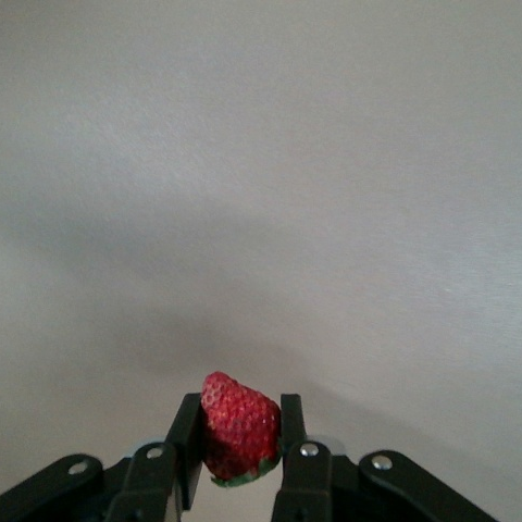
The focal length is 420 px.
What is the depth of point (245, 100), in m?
0.227
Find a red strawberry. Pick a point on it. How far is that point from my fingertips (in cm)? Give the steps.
Where the fingertips would meet: at (242, 416), depth ≈ 16.4 cm
Red strawberry: at (241, 424), depth ≈ 13.0 cm
Forward = object depth - fingertip depth = 13.0 - 16.4 = -3.4 cm
Right of the fingertips ≈ 0.2 cm
Down from the fingertips ≈ -1.0 cm
Total distance = √(forward² + right² + down²) = √((-3.4)² + 0.2² + (-1.0)²) = 3.5 cm
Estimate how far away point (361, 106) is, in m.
0.218
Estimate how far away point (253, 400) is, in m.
0.137
